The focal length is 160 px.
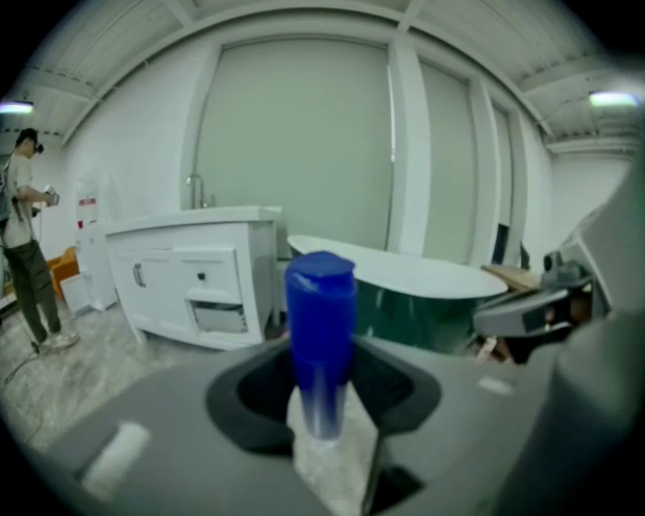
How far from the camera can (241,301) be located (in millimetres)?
559

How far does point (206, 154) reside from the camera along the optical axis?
3.030ft

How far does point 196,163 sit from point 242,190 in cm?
48.9

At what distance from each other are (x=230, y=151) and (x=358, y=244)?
1.211 meters

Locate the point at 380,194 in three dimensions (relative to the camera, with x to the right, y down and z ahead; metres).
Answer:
(0.446, -0.487, 1.117)

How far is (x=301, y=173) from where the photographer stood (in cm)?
103.5

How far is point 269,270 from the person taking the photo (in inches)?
36.14

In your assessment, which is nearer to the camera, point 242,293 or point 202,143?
point 242,293

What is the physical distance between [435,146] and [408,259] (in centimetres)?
102.6

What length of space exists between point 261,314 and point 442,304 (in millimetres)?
678

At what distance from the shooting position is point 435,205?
3.685 feet

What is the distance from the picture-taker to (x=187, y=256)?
1.609 ft

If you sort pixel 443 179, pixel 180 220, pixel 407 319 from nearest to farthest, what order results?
1. pixel 407 319
2. pixel 180 220
3. pixel 443 179

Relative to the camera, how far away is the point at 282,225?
43.35 inches

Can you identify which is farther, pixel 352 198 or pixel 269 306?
pixel 352 198

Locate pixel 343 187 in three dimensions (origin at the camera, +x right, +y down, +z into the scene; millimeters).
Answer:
(152, -516, 1083)

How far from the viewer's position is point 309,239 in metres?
0.835

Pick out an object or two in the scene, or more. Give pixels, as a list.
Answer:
- person (24, 255)
- blue bottle (321, 338)
- bathtub (424, 274)
